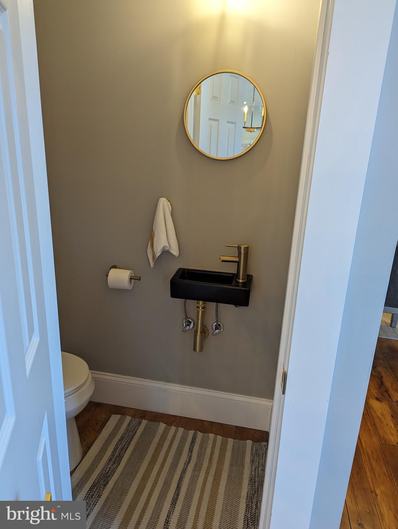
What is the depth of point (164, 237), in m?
1.781
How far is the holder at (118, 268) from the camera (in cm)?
190.5
